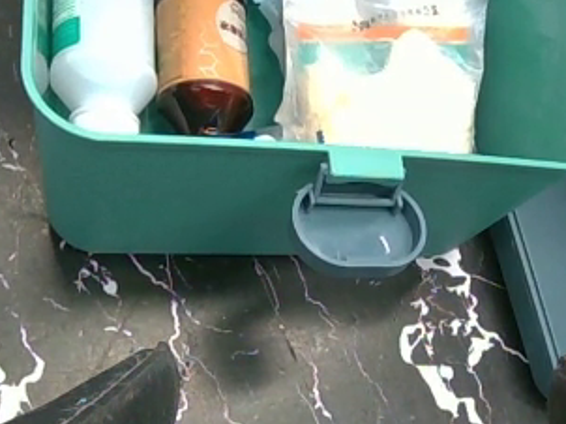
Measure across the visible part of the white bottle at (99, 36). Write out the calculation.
True size ≈ 4.2 cm
Endpoints: (53, 36), (152, 36)
Size in pixels = 152 - 53 = 99 px
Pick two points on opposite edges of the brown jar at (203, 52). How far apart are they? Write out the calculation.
True size ≈ 4.0 cm
Endpoints: (158, 54), (246, 52)
Size in pixels = √((246 - 158)² + (54 - 52)²) = 88 px
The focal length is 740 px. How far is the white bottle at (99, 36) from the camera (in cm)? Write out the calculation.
Depth = focal length × true size / size in pixels = 740 × 4.2 / 99 = 31.4 cm
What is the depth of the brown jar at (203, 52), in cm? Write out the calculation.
Depth = focal length × true size / size in pixels = 740 × 4.0 / 88 = 33.6 cm
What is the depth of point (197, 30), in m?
0.332
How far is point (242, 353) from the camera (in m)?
0.342
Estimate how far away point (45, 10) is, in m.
0.320
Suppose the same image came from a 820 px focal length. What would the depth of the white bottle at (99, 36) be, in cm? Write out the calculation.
Depth = focal length × true size / size in pixels = 820 × 4.2 / 99 = 34.8 cm
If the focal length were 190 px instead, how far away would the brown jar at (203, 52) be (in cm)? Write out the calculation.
Depth = focal length × true size / size in pixels = 190 × 4.0 / 88 = 8.6 cm
